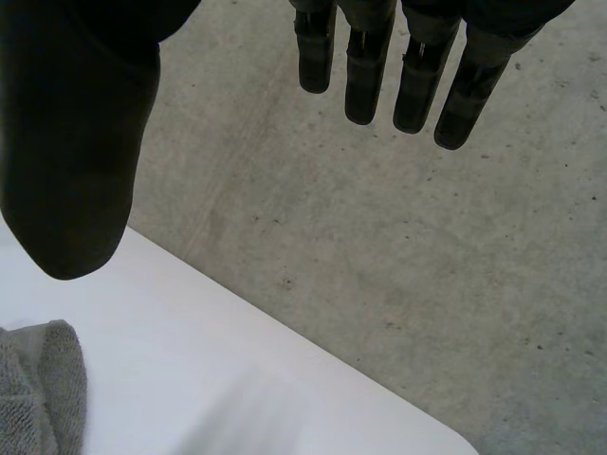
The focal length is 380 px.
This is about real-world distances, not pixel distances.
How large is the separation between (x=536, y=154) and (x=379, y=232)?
0.283m

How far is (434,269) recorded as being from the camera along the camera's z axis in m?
0.655

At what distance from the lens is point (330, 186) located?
26.87 inches

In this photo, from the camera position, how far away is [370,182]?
0.667m

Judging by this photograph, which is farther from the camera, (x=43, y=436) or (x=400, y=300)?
(x=400, y=300)

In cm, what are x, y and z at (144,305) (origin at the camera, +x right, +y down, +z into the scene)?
(-23.1, 12.1, 55.3)

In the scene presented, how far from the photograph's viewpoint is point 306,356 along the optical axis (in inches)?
25.56

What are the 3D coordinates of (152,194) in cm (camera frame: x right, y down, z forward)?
(-30.2, -6.0, 76.1)

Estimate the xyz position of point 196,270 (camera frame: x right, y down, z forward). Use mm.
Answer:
(-207, 93, 748)

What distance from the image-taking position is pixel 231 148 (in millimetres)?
717

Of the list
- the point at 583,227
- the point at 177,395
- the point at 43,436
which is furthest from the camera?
the point at 583,227

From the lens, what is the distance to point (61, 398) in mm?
330

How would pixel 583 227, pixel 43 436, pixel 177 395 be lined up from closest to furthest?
pixel 43 436 < pixel 177 395 < pixel 583 227

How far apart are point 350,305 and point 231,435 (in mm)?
347

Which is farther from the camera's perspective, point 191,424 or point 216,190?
point 216,190

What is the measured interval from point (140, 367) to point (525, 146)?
653mm

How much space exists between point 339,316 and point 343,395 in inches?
5.78

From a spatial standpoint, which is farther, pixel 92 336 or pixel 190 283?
pixel 190 283

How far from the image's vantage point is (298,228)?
702mm

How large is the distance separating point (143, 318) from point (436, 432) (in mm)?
513

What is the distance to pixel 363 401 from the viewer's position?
0.605m

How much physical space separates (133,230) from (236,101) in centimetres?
33.8

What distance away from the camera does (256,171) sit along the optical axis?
710 millimetres
